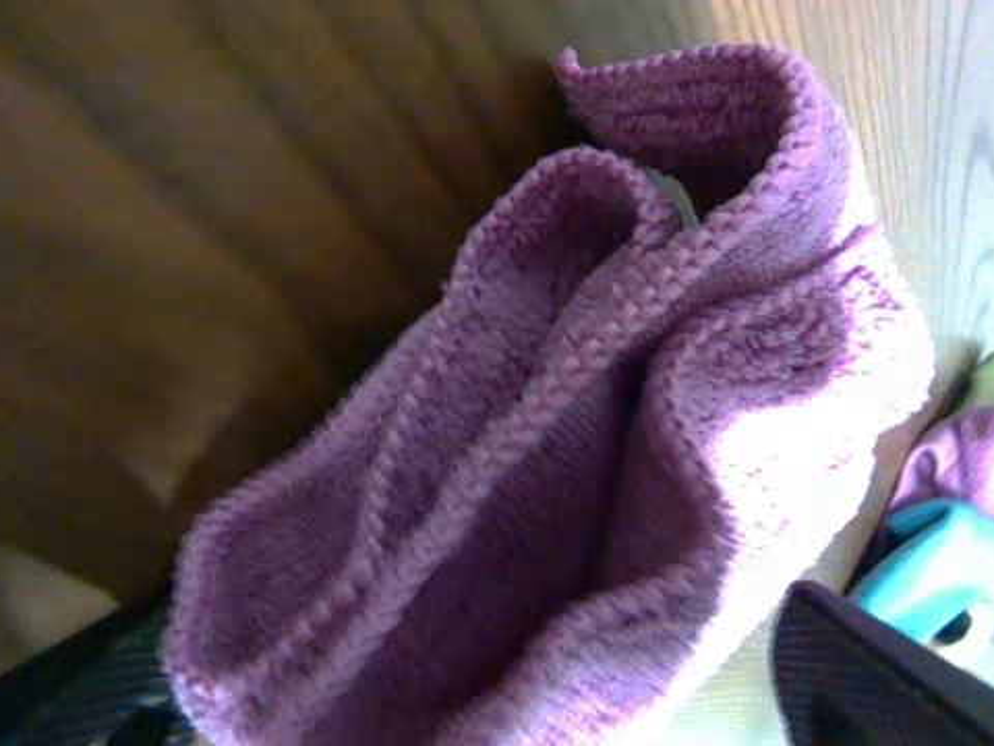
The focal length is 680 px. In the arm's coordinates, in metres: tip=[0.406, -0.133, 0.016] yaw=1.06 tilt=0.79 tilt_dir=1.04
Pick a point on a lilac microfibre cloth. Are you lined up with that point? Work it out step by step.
Lilac microfibre cloth: at (510, 556)
Where the gripper would land if lowered vertically: (479, 611)
Gap right in the image ≈ -0.004 m
Gap up in the image ≈ 0.019 m
Image right, in the arm's axes = (cos(yaw), sin(yaw)) = (cos(1.06), sin(1.06)) = (0.489, 0.872)
Image up, in the arm's axes = (-sin(yaw), cos(yaw)) = (-0.872, 0.489)
Move = gap right × image right + gap up × image up = -0.004 × (0.489, 0.872) + 0.019 × (-0.872, 0.489) = (-0.019, 0.006) m
Target = tip + move = (0.406, -0.133) + (-0.019, 0.006) = (0.387, -0.127) m
Distance to move = √((-0.019)² + 0.006²) = 0.01992 m
Lined up (within 0.02 m)? 0.01992 < 0.02, so yes
